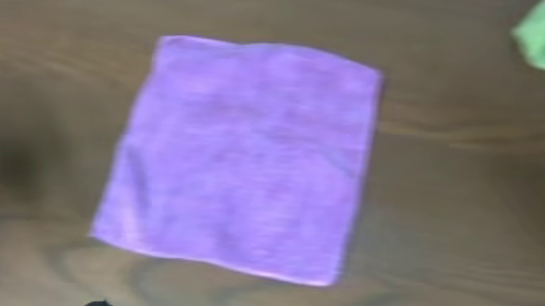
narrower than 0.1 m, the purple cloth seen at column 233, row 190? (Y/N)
N

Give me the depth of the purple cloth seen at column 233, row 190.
~0.565 m

